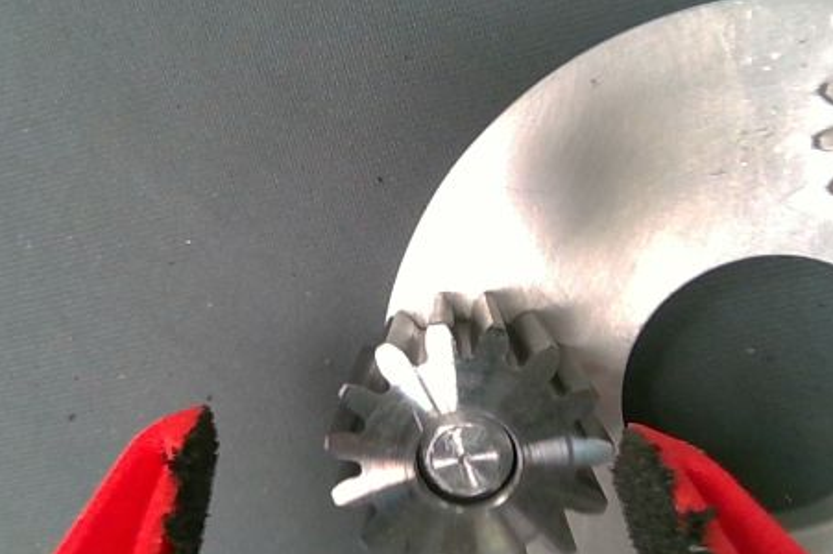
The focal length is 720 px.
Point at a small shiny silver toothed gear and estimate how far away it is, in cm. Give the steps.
Location: (471, 436)
Edge pixels: (402, 549), (550, 340)
Size in pixels = √((550 − 402)² + (549 − 340)²) = 256 px
Real size ≈ 3.9 cm
Distance = focal length × real size / size in pixels = 720 × 3.9 / 256 = 11.0 cm
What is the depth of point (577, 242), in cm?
12.2
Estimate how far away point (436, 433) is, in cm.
10.6
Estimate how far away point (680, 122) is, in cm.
11.6
